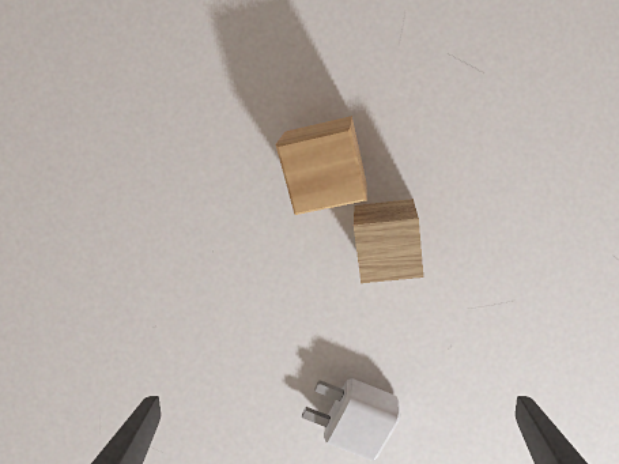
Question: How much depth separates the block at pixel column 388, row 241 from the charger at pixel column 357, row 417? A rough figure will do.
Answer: ~51 mm

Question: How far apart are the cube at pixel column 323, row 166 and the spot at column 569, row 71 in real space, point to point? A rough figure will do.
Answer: ~133 mm

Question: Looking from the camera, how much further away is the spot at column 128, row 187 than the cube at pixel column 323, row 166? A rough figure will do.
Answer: ~53 mm

